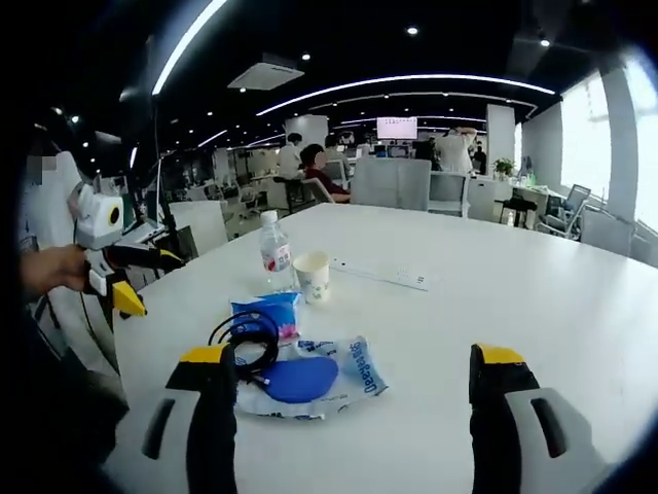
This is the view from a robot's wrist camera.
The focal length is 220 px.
Measured along the camera's axes, the move that sends the paper cup at <312, 267> to where the white power strip at <396, 275> is comes to 18.9 centimetres right, 2.7 centimetres down and 8.7 centimetres forward.
Carrying the bottle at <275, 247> to the white power strip means a horizontal move to the right in the frame.
